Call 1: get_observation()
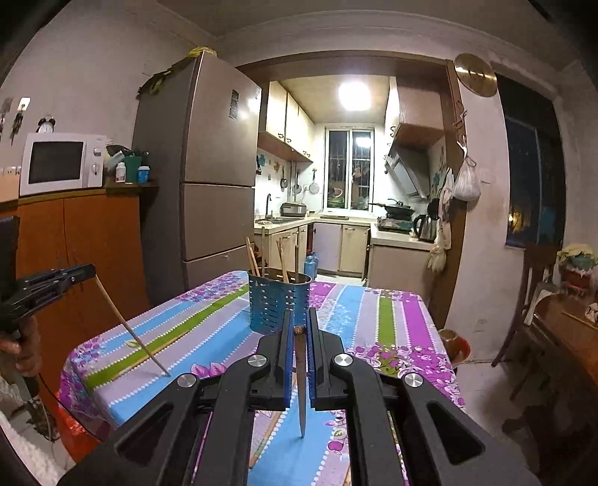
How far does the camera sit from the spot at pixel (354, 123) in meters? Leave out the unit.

3.16

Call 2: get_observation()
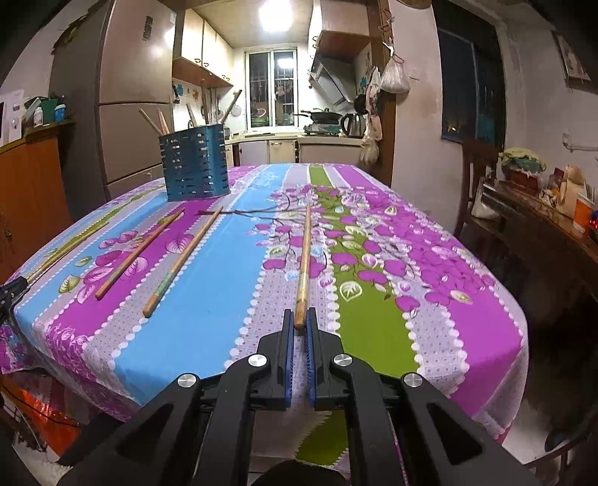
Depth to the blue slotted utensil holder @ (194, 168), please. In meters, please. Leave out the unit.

0.38

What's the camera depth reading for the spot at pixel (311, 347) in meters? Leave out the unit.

0.10

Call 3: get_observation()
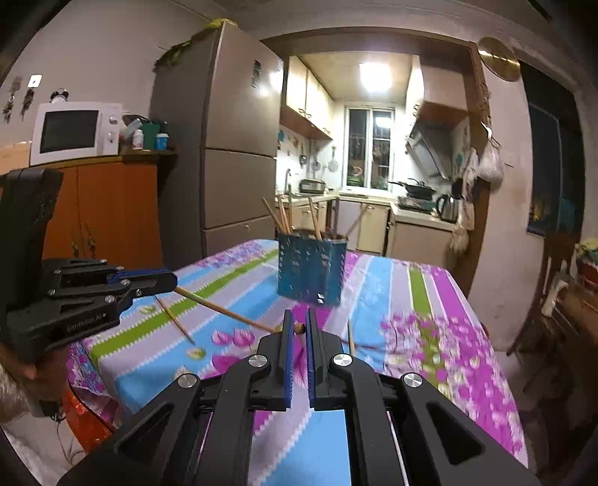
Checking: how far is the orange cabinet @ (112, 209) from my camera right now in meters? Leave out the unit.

0.70

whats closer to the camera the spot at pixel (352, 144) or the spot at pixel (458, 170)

spot at pixel (458, 170)

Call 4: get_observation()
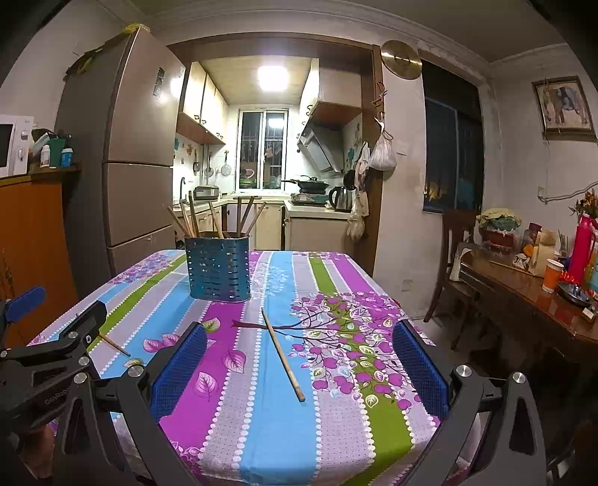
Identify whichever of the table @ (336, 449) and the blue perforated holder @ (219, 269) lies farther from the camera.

blue perforated holder

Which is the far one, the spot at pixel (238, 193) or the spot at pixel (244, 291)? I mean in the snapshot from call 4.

spot at pixel (238, 193)

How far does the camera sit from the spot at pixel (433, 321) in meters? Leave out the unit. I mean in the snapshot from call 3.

0.39

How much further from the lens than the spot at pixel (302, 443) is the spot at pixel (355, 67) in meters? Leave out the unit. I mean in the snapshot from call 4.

1.20

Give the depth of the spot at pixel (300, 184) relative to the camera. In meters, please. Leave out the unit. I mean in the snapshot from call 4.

2.30

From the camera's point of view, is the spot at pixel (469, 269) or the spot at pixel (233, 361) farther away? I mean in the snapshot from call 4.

spot at pixel (469, 269)

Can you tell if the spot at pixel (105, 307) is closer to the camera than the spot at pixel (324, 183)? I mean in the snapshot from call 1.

Yes.

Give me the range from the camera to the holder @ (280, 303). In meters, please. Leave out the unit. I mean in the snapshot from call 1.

0.48

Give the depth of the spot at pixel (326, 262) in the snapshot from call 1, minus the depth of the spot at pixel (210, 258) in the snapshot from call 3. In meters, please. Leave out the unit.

2.55

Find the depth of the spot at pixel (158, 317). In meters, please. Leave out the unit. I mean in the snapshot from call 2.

0.14

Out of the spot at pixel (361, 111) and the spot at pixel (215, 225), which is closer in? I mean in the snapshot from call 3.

spot at pixel (215, 225)

